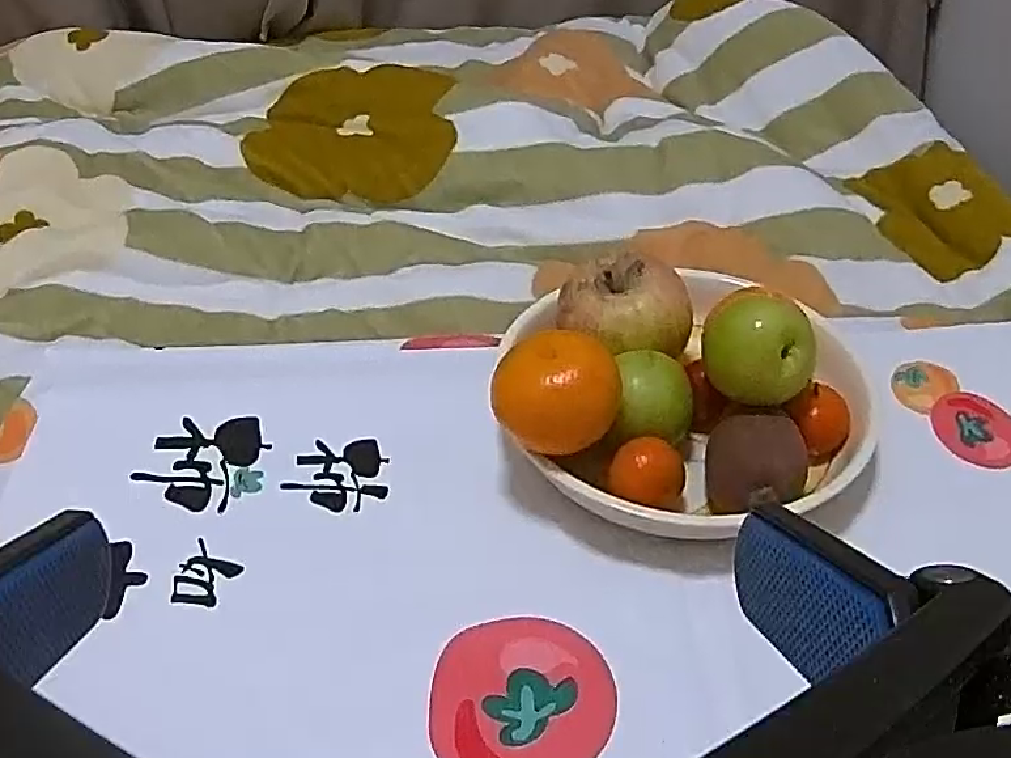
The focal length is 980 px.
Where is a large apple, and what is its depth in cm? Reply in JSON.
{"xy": [757, 341], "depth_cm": 43.3}
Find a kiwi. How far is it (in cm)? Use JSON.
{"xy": [757, 448], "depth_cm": 42.4}
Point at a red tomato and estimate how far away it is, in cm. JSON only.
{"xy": [525, 695], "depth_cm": 37.2}
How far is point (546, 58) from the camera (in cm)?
130.6
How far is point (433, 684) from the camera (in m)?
0.379
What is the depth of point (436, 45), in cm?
141.0
